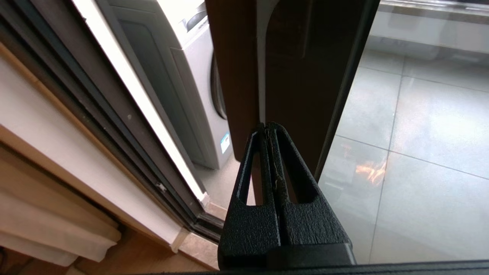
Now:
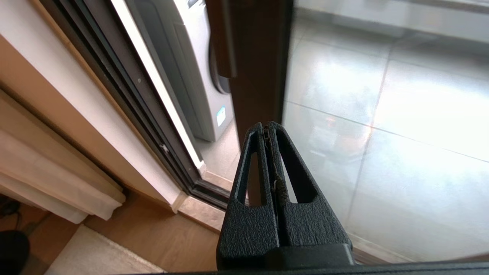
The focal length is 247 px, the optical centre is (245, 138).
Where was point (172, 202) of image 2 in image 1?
[171, 241]
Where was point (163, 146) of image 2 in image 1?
[160, 184]
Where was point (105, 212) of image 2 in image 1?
[97, 254]
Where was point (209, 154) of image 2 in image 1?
[212, 183]
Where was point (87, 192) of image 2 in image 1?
[75, 236]
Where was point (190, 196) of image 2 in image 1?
[192, 232]
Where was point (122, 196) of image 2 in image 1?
[117, 233]
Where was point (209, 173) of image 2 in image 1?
[213, 205]
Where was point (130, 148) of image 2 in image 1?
[121, 191]
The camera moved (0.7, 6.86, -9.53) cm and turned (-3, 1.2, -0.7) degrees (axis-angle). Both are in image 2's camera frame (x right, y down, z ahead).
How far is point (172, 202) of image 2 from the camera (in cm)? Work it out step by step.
Match in image 1: (171, 241)
Lens distortion: small
Corrected for the turn = (171, 241) rotated by (3, -1.2, 0.7) degrees = (166, 226)
Parallax in y = 226 - 202 = 24 px
Pixels from centre = 226 - 138 = 88 px
Depth = (focal length × move down - pixels from centre × move ahead) / parallax = (247 × 6.86 - 88 × (-9.53)) / 24 = (1694.42 - (-838.64)) / 24 = 2533.06 / 24 = 105.5 cm
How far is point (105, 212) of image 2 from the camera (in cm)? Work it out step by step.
Match in image 1: (97, 254)
Lens distortion: small
Corrected for the turn = (97, 254) rotated by (3, -1.2, 0.7) degrees = (92, 238)
Parallax in y = 238 - 212 = 26 px
Pixels from centre = 238 - 138 = 100 px
Depth = (focal length × move down - pixels from centre × move ahead) / parallax = (247 × 6.86 - 100 × (-9.53)) / 26 = (1694.42 - (-953)) / 26 = 2647.42 / 26 = 101.8 cm
